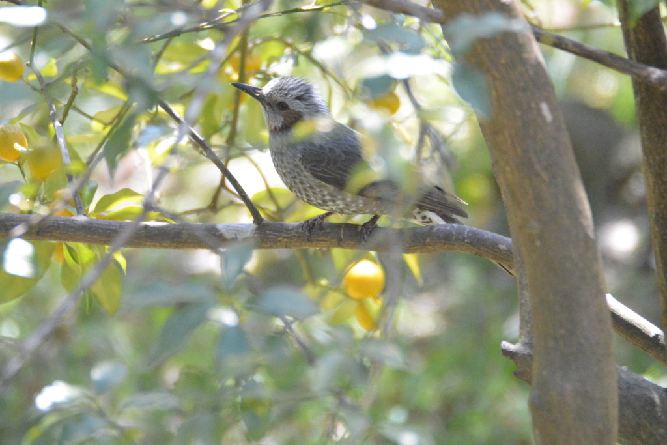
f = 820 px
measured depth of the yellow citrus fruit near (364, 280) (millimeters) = 570
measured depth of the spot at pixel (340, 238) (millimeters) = 607
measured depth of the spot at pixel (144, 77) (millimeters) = 378
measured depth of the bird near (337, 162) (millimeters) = 686
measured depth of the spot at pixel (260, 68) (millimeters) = 658
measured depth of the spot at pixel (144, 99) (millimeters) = 378
